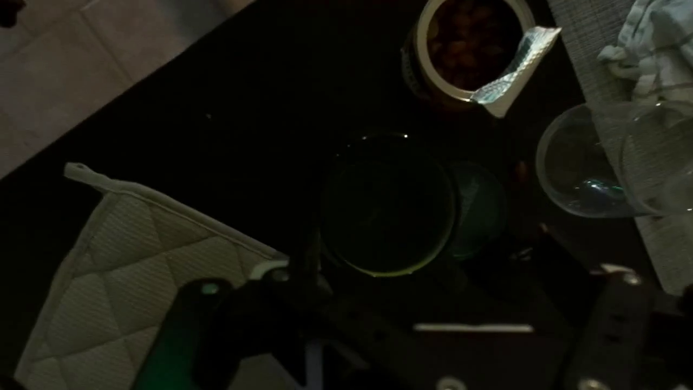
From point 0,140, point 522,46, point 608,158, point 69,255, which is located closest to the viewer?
point 522,46

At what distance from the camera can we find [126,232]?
309mm

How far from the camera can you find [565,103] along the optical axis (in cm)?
34.8

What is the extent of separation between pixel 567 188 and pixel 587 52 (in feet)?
0.40

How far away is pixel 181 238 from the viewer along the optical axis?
0.32 m

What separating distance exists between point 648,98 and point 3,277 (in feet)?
1.81

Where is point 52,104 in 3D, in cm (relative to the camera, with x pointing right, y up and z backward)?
(-77.0, 24.1, -103.3)

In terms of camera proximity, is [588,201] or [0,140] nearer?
[588,201]

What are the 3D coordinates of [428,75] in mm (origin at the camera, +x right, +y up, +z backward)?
(55, 85, -278)

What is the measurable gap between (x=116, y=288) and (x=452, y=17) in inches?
12.97

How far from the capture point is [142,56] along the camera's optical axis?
1029 mm

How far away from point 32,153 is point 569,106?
4.061ft

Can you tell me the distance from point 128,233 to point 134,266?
2.7 cm

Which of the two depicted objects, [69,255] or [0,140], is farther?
[0,140]

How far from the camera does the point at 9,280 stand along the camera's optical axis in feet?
1.05

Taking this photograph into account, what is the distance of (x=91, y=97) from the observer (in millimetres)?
1034

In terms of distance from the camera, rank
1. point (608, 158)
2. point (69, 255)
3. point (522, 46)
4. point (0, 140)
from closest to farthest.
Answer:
point (522, 46)
point (69, 255)
point (608, 158)
point (0, 140)

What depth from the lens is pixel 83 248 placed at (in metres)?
0.31

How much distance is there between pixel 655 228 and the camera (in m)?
0.36

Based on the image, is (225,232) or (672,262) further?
(672,262)

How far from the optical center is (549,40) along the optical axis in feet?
0.88

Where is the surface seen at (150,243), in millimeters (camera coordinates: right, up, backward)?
(-157, -37, -313)

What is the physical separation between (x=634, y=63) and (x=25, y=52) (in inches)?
50.89
